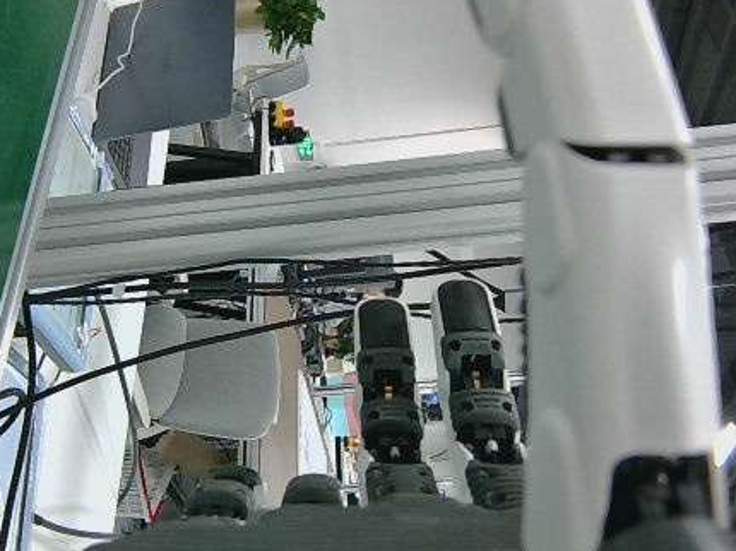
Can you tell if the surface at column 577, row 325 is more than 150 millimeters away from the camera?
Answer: No.
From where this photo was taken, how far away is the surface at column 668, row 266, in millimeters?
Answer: 76 millimeters.
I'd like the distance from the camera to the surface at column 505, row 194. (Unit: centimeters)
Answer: 51.0 centimeters.
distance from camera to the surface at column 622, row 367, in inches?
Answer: 2.9 inches.
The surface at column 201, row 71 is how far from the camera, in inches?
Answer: 48.1 inches.
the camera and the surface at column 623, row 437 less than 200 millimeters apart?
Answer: Yes.
